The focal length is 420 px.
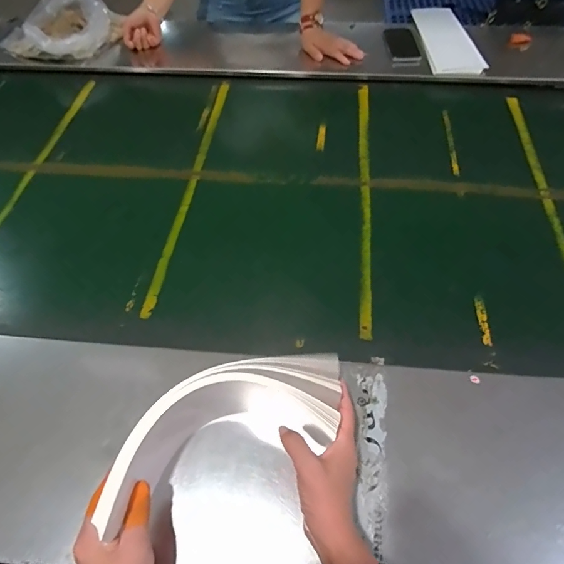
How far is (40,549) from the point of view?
628mm

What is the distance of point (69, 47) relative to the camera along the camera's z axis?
108.0 centimetres

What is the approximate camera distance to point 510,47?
1.074 m

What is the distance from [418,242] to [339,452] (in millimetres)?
587

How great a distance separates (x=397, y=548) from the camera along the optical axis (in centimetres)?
45.6

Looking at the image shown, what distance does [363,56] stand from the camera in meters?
1.068

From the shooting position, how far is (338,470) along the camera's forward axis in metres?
0.410

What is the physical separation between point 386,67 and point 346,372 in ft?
2.721

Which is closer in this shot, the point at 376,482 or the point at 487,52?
the point at 376,482

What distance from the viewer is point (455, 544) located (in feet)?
1.510

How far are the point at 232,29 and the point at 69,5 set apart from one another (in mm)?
464

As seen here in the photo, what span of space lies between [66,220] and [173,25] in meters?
0.855

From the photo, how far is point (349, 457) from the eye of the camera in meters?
0.427

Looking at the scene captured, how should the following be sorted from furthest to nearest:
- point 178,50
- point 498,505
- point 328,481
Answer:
point 178,50 → point 498,505 → point 328,481

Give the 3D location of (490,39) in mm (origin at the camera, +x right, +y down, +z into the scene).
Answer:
(549, -636, 1094)

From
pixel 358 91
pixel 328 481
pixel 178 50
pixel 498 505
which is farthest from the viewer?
pixel 178 50

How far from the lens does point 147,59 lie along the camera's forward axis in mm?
1174

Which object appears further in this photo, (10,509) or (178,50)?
(178,50)

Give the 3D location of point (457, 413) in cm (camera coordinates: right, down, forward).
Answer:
(23.0, 17.2, 54.4)

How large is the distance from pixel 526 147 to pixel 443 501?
0.752m

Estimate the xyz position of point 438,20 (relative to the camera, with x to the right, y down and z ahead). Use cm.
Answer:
(42.6, -71.3, 113.5)

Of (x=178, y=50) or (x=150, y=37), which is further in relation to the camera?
(x=178, y=50)

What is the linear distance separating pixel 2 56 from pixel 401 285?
122.3 cm
